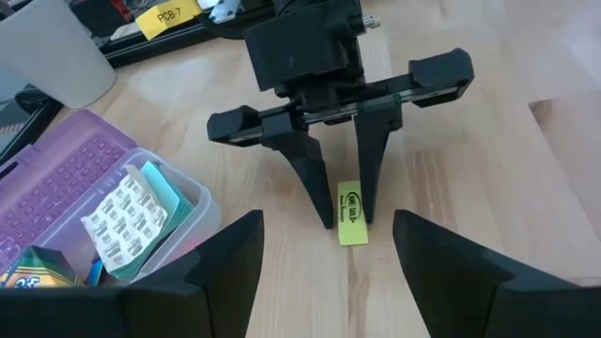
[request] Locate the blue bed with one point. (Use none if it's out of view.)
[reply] none
[request] Where in the image can you see the eraser? (Use none if it's out of view.)
[reply] [352, 215]
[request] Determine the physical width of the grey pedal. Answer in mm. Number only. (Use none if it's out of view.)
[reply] none
